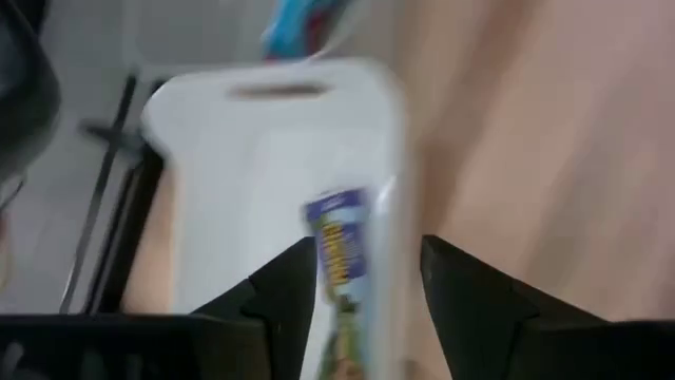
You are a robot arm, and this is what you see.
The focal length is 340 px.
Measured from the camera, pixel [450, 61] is 0.198 m away.
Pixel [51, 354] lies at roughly 0.035 m from the camera.
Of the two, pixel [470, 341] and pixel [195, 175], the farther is pixel [195, 175].
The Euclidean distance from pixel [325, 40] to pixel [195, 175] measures 0.117 m.
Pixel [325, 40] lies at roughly 0.217 m from the camera.
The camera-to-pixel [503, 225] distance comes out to 0.183 m.
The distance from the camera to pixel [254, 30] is 0.254 m.
